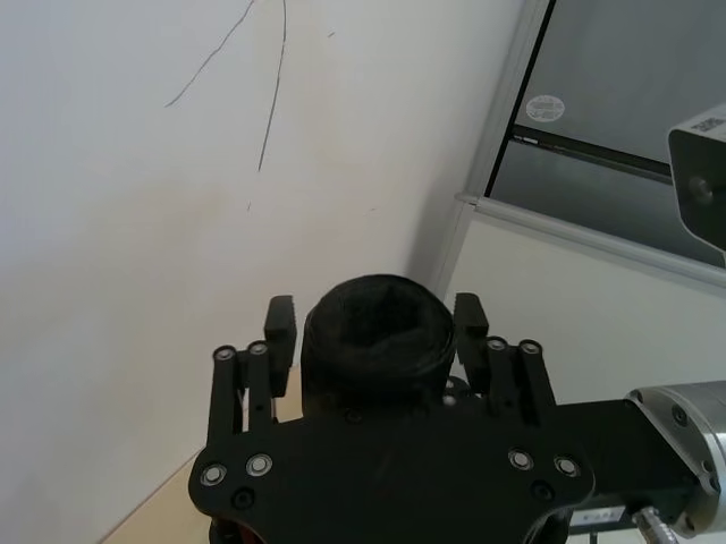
> From where this photo was taken, how far away is point (125,109) (cm)? No need to be exact. Number only.
19
> Give an estimate of the distance between point (327,449) and point (585,194). Report lengths in cm. No need to be exact. Number only.
117
> How much farther away does point (370,26) sit than point (327,449) (cm)? No need to be exact. Number only.
23
> Range to point (525,82) (cm)? No need to be exact. Number only.
106
> Could you check if point (322,462) is closer to the camera than 7 centimetres?
no
